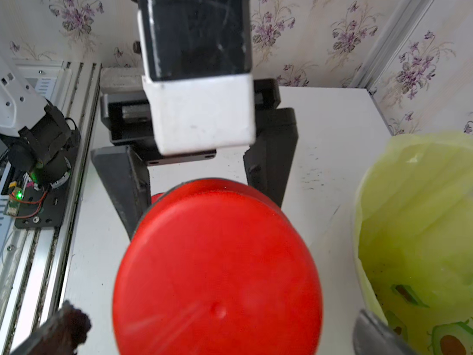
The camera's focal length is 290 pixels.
the white bin at 467,266 lateral offset from jaws (centimeters; use signs: + is left) = -27
gripper advance to level with the white bin at 467,266 (centimeters) = 17
